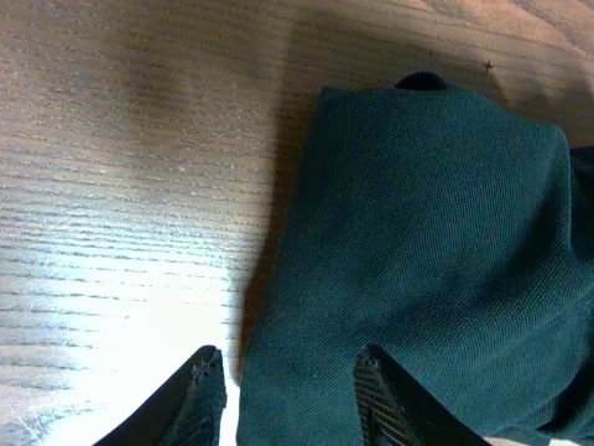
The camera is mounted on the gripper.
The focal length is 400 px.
How far back from the lens is the spot at pixel 15,402, in cm? Just the number.
16.2
How far back from the lens is the spot at pixel 384,373, in cm? Just the number.
7.6
How far back from the lens is the spot at pixel 475,332, in cm? Just the number.
13.8
How far back from the lens is the spot at pixel 332,229, in cm? Just the number.
14.0
How far back from the lens is the spot at pixel 339,66, in cm? Just the number.
17.5
How far back from the lens is the spot at pixel 165,183, in cm? Just the number.
16.3
What's the depth of the spot at pixel 69,212 in this frame, in cm? Just the number.
15.4
How far are the spot at pixel 15,402 and the spot at pixel 165,183 from each other, in cm? Just the number.
10.9
